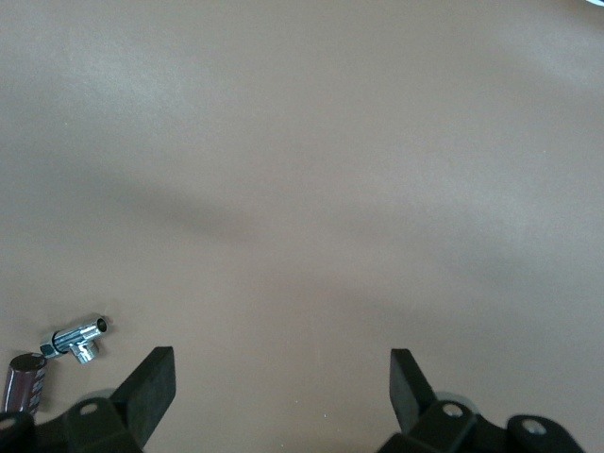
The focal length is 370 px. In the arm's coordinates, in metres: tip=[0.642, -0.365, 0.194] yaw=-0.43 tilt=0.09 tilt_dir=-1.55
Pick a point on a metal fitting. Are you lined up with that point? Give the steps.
Metal fitting: at (76, 339)
Spot straight below the gripper: (286, 260)
Error right in the image ≈ -0.205 m
Error up in the image ≈ -0.069 m
Image right, in the arm's axes = (cos(yaw), sin(yaw)) = (cos(-0.43), sin(-0.43)) = (0.909, -0.417)
Image up, in the arm's axes = (-sin(yaw), cos(yaw)) = (0.417, 0.909)
Move = error right × image right + error up × image up = -0.205 × (0.909, -0.417) + (-0.069) × (0.417, 0.909) = (-0.215, 0.023) m
New position = tip + move = (0.642, -0.365) + (-0.215, 0.023) = (0.427, -0.342) m
Distance to move = √((-0.215)² + 0.023²) = 0.216 m
Lined up (within 0.02 m)? 0.216 ≥ 0.02, so no
